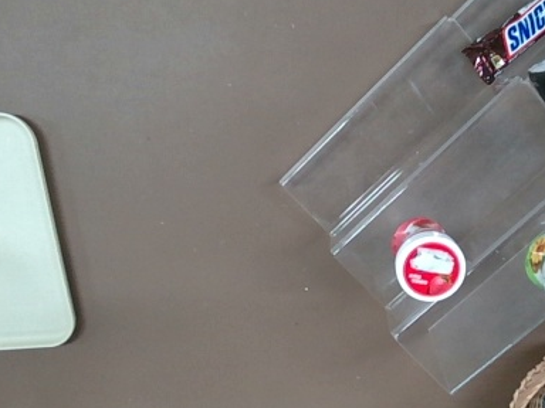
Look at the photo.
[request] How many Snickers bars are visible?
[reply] One
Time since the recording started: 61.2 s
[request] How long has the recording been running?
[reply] 61.2 seconds
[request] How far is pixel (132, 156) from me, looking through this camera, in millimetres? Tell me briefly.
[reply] 602 mm, roughly.
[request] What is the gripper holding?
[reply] Nothing visible
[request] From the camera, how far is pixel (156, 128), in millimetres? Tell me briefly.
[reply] About 592 mm from the camera.
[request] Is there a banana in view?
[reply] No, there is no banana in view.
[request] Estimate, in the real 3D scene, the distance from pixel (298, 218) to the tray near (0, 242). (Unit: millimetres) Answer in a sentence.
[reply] I'd say 320 mm.
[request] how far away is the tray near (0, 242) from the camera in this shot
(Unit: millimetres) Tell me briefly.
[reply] Maybe 642 mm.
